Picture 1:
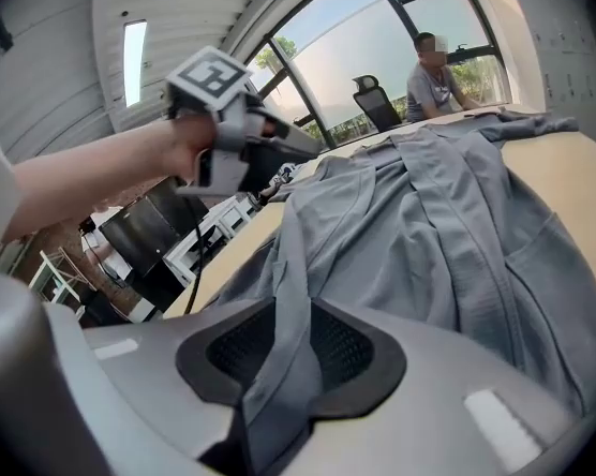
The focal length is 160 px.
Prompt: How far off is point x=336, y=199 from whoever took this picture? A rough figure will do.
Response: 320 mm

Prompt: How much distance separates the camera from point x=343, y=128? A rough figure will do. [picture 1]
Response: 2051 mm

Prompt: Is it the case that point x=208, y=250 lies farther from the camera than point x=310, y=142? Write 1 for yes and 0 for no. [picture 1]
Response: 1

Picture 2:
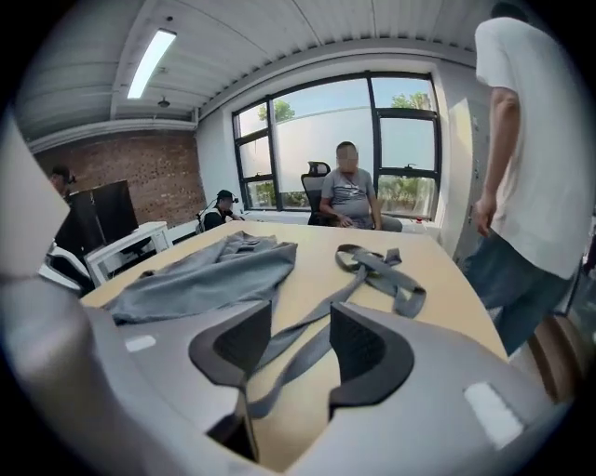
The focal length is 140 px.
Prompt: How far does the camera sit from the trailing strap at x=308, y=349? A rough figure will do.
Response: 146 mm

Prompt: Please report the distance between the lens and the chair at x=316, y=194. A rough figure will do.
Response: 1498 mm

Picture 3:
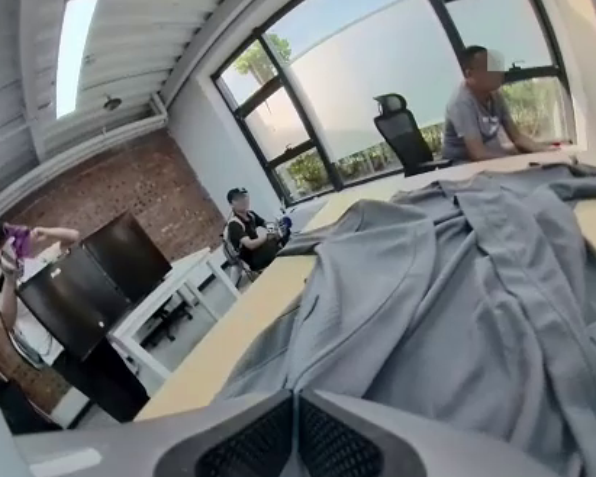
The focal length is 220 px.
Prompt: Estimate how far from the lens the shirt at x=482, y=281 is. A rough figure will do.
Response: 208 mm

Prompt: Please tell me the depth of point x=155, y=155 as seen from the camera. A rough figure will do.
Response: 2942 mm

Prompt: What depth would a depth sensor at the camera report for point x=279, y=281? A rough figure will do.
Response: 493 mm

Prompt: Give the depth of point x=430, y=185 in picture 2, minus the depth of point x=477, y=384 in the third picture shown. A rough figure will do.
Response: 1384 mm

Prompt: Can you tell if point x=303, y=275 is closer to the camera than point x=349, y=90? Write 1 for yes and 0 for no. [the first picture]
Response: 1

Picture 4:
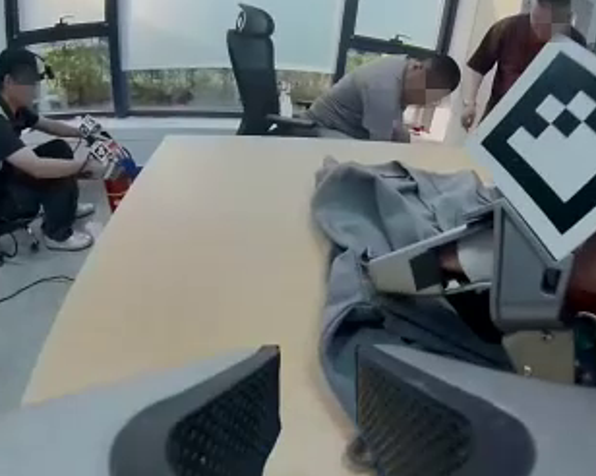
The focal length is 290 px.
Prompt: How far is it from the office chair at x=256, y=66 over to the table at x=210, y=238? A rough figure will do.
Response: 1366 mm

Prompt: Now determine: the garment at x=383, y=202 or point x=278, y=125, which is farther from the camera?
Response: point x=278, y=125

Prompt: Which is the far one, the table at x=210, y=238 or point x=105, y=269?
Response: the table at x=210, y=238

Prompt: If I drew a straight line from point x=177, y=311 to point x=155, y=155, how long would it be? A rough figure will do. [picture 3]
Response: 2296 mm

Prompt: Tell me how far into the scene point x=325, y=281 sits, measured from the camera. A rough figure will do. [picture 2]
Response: 272 mm

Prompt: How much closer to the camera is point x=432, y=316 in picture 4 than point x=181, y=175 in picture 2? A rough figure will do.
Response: 2171 mm

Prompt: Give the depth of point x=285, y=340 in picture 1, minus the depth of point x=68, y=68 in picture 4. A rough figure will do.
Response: -1495 mm

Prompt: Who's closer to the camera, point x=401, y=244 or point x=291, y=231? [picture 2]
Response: point x=401, y=244

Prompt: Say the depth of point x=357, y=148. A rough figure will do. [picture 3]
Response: 2399 mm

